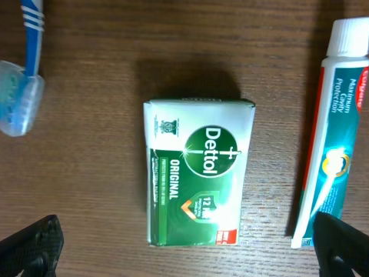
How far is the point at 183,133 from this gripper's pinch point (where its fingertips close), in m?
0.048

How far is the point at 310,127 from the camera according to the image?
0.512 feet

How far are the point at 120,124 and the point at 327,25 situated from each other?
0.132 meters

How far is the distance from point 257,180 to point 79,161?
117 mm

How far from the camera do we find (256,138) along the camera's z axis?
15.7 centimetres

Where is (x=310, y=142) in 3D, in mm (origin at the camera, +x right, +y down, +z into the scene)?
(76, 3, 151)

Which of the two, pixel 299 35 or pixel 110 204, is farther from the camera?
pixel 110 204

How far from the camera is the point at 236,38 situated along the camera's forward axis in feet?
0.459

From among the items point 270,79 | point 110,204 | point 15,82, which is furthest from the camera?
point 110,204

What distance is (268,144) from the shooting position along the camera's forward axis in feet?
0.521

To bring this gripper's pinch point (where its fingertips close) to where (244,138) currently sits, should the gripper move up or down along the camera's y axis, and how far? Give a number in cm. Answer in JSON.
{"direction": "up", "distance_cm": 3.4}

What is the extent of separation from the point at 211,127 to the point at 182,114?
0.052 ft

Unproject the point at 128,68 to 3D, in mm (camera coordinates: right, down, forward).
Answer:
(-32, -40, 143)

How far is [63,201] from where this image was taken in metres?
0.166

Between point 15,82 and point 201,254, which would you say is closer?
point 15,82

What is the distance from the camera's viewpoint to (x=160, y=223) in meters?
0.142

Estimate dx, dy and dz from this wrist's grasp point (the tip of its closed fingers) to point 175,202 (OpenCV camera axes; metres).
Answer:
(-0.003, 0.001, 0.043)

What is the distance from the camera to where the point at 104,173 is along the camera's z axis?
0.529 feet

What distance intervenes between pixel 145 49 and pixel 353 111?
117mm

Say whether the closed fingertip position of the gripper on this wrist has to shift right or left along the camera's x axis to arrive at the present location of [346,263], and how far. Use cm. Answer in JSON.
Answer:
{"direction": "right", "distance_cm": 5.1}

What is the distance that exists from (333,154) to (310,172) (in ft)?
0.056

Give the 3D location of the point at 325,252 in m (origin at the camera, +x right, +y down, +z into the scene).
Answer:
(0.049, 0.040, 0.087)

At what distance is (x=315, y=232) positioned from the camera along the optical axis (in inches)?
3.71

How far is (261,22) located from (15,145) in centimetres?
16.5

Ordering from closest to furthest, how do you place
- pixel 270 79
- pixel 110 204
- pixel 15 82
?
pixel 15 82 < pixel 270 79 < pixel 110 204

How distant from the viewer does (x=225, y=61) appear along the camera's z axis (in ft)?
0.470
